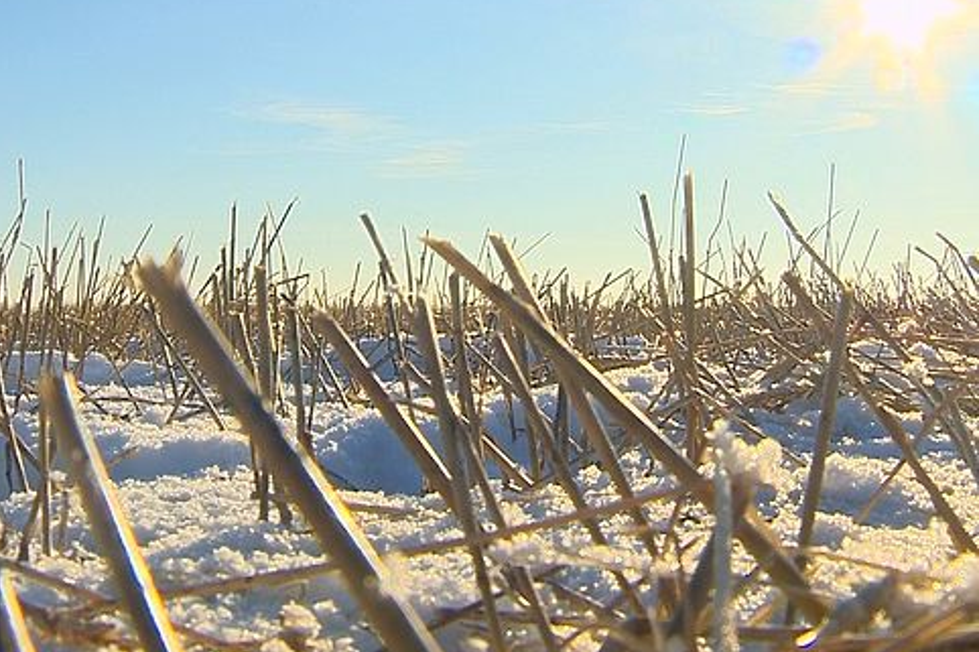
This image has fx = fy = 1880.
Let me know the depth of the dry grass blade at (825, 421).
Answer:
Approximately 75.8 centimeters.
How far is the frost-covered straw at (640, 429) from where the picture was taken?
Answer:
About 67.7 centimeters.
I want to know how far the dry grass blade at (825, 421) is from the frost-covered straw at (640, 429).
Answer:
I get 11.6 centimeters.
